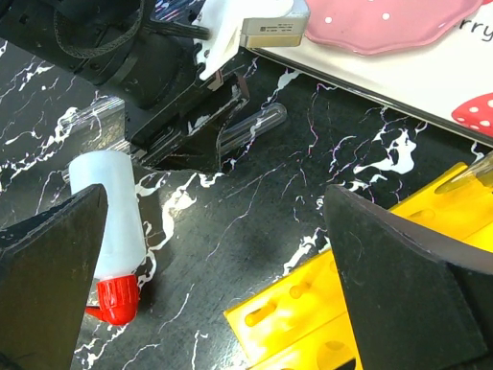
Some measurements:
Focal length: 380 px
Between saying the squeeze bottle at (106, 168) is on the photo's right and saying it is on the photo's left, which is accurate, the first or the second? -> the second
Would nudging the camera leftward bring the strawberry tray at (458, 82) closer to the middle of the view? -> no
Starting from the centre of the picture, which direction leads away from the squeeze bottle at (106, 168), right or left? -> right
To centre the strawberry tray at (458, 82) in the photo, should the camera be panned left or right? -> right
